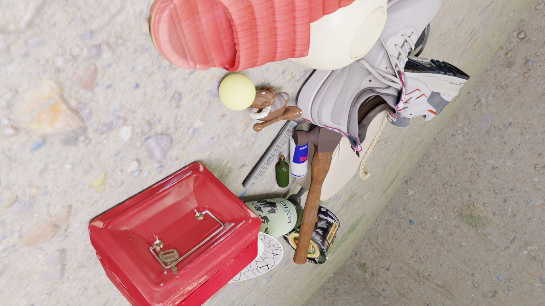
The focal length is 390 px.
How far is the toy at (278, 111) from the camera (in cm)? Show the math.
Edges: (252, 127), (301, 110)
Real size parallel to the image plane ~ 6.7 cm
Size in pixels = sqrt((301 - 252)**2 + (127 - 110)**2) = 52 px
Distance from the camera = focal length * real size / size in pixels = 390 * 6.7 / 52 = 50.2 cm
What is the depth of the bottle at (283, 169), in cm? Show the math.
Edges: (282, 154), (282, 187)
Real size parallel to the image plane ~ 6.0 cm
Size in pixels = 187 - 154 = 33 px
Distance from the camera = focal length * real size / size in pixels = 390 * 6.0 / 33 = 70.9 cm
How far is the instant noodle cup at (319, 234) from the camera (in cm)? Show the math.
Edges: (292, 249), (334, 214)
Real size parallel to the image plane ~ 14.7 cm
Size in pixels = sqrt((334 - 292)**2 + (249 - 214)**2) = 55 px
Distance from the camera = focal length * real size / size in pixels = 390 * 14.7 / 55 = 104.2 cm
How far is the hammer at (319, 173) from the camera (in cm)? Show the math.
Edges: (331, 130), (293, 261)
Real size parallel to the image plane ~ 24.9 cm
Size in pixels = sqrt((331 - 293)**2 + (261 - 130)**2) = 136 px
Distance from the camera = focal length * real size / size in pixels = 390 * 24.9 / 136 = 71.4 cm
